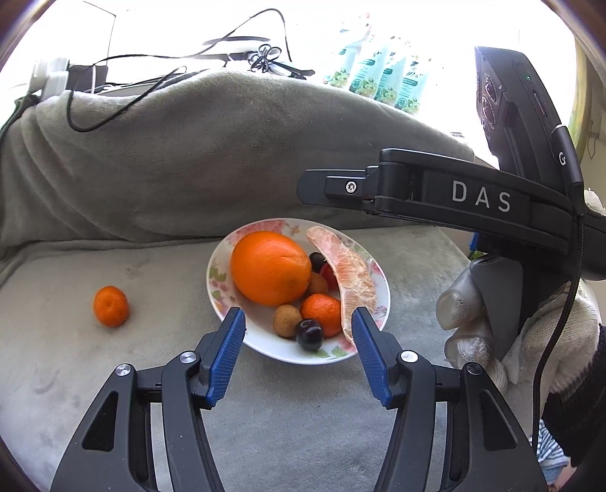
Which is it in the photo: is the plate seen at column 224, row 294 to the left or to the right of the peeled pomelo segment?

Left.

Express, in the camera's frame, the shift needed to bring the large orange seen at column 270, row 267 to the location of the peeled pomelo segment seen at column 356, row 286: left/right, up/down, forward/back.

Right 71 mm, down 17 mm, forward 14 mm.

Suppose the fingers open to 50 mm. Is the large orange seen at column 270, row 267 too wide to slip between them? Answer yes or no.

Yes.

